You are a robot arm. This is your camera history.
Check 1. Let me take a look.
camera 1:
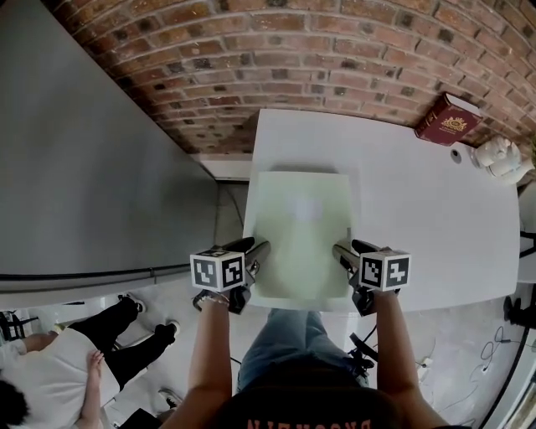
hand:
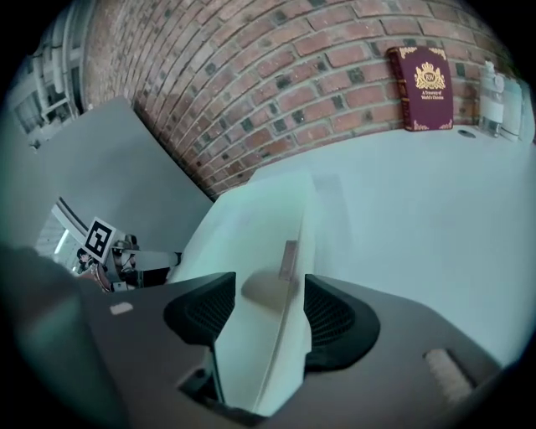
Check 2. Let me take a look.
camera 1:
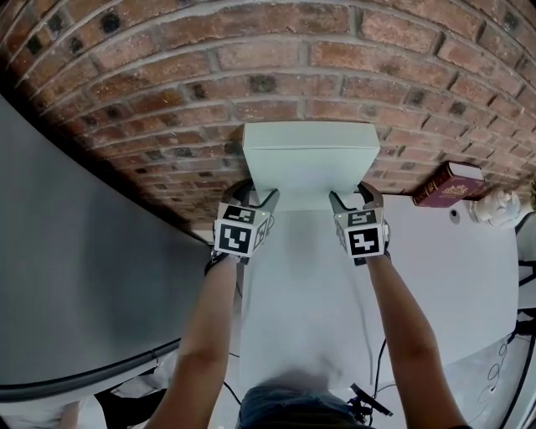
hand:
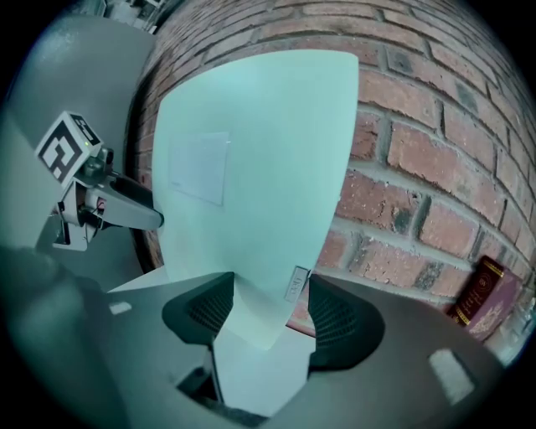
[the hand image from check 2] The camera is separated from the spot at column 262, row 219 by 8.4 centimeters.
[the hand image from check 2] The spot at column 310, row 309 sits 8.0 centimeters from the camera.
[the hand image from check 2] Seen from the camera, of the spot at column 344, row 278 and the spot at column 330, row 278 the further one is the spot at column 344, row 278.
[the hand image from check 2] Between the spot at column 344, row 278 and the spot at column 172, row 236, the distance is 20.8 centimeters.
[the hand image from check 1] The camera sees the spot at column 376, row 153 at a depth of 23.6 centimeters.
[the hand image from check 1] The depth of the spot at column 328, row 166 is 30.2 centimeters.
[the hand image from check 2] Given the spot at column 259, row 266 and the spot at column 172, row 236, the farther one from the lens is the spot at column 172, row 236.
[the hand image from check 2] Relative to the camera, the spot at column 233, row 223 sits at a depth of 9.4 centimeters.
